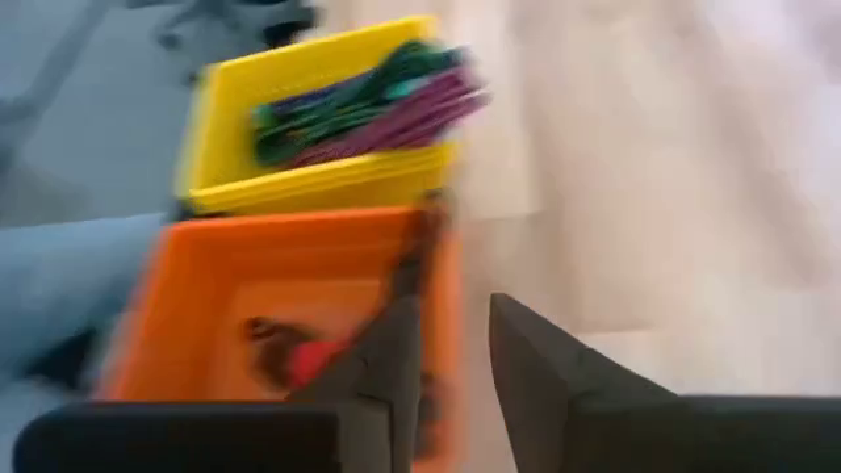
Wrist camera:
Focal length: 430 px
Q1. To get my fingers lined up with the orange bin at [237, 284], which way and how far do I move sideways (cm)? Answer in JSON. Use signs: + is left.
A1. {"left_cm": 12.0}

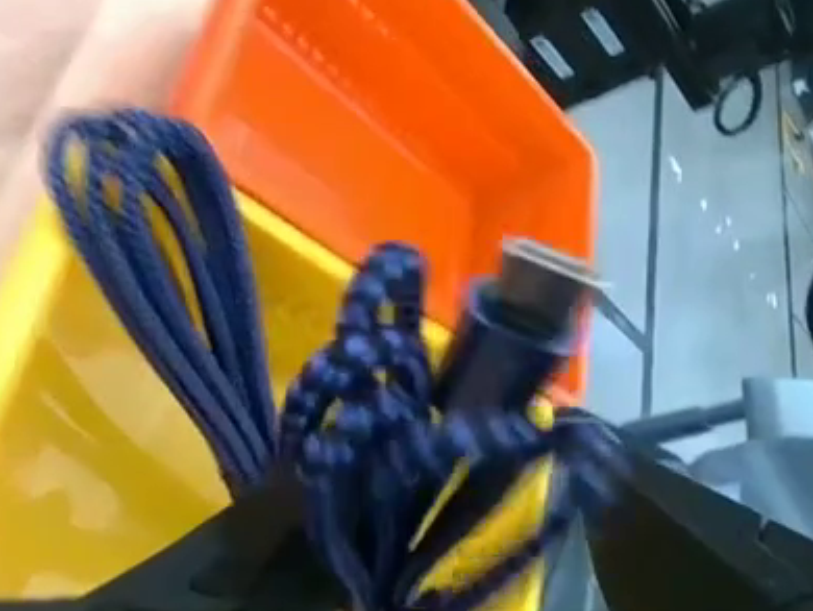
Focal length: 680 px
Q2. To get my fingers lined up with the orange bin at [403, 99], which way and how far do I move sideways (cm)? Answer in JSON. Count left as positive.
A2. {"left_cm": 1.2}

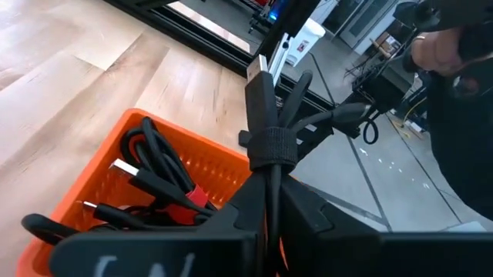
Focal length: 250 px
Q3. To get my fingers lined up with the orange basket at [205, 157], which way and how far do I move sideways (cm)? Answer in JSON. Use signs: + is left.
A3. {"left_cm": 4.4}

